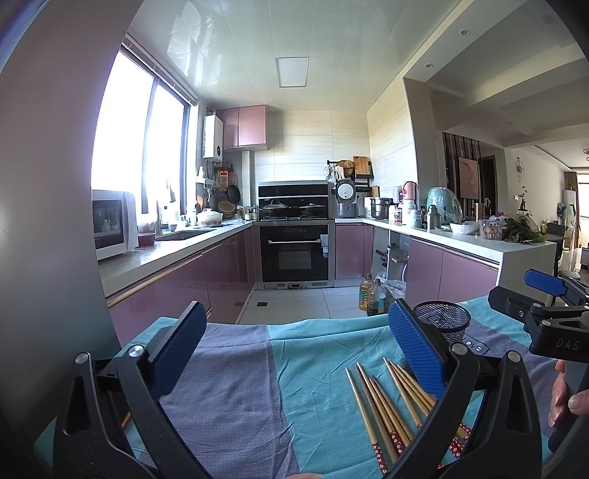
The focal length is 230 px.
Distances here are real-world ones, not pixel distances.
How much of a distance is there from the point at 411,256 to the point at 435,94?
88.59 inches

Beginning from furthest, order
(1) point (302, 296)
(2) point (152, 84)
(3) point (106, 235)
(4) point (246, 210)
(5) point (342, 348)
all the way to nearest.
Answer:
(4) point (246, 210)
(1) point (302, 296)
(2) point (152, 84)
(3) point (106, 235)
(5) point (342, 348)

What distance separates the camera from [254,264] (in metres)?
2.612

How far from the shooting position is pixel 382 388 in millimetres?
244

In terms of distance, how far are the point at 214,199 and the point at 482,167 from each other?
4.559 metres

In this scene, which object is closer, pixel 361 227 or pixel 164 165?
pixel 164 165

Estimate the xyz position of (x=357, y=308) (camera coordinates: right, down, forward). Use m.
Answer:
(0.581, 0.688, 2.070)

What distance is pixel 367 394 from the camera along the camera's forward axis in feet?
0.766

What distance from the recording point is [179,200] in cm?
225.6

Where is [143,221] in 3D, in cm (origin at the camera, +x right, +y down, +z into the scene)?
(-103.9, -10.7, 126.7)

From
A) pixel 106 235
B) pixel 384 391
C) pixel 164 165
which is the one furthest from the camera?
pixel 164 165

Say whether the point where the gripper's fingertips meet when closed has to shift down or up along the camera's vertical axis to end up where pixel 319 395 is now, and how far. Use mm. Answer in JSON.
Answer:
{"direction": "down", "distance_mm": 173}

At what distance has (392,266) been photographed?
6.076ft

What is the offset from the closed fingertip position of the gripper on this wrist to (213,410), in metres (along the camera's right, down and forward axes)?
(-0.104, 0.180, 0.075)

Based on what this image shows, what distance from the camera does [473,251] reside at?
76.4cm

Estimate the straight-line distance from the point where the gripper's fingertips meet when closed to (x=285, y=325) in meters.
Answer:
0.337

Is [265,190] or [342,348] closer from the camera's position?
[342,348]

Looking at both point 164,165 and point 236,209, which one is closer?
point 164,165

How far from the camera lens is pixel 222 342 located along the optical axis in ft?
1.182

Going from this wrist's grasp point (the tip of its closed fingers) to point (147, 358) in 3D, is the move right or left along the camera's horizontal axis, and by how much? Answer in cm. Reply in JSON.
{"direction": "left", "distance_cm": 5.6}

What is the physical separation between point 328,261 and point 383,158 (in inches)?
56.96

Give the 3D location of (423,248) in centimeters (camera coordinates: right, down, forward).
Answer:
(78.6, 6.8, 125.5)

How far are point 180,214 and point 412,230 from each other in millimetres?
2311

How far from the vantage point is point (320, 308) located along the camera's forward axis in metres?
2.151

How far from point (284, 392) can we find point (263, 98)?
3.004 metres

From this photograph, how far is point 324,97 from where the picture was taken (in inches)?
97.58

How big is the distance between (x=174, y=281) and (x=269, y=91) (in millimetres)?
2437
